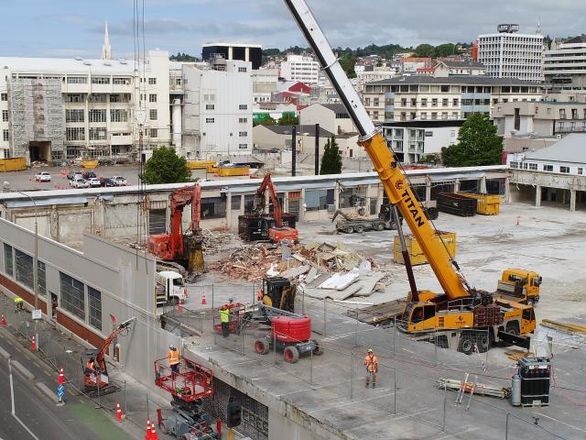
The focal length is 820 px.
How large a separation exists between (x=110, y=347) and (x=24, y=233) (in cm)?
1164

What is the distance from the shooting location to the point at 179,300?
36938 millimetres

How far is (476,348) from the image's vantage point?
105 ft

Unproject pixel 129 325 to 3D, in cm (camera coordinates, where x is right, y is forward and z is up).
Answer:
(-650, 3244, -421)

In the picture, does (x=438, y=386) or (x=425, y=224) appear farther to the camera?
(x=425, y=224)

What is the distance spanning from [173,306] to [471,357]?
13.1 meters

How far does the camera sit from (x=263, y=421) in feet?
84.3

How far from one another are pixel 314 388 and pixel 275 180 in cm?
3823

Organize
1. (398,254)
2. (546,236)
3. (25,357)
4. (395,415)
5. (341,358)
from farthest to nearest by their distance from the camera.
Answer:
(546,236), (398,254), (25,357), (341,358), (395,415)

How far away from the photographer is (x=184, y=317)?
3319cm

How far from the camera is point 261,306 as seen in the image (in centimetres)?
3148

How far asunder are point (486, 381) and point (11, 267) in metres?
29.7

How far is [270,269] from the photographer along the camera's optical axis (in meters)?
44.0

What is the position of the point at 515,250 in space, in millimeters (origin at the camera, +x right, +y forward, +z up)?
(14180, 52094, -1959)

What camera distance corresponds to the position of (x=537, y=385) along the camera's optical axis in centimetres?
2375

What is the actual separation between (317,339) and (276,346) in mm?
2574

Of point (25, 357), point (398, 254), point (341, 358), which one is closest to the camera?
point (341, 358)

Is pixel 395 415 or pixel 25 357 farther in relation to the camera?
pixel 25 357

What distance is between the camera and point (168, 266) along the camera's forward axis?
43375mm

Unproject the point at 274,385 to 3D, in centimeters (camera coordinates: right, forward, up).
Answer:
(-58, 2542, -515)

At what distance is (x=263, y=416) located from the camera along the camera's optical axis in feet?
84.1

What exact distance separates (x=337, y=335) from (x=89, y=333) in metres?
11.9

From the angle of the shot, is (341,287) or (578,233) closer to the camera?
(341,287)
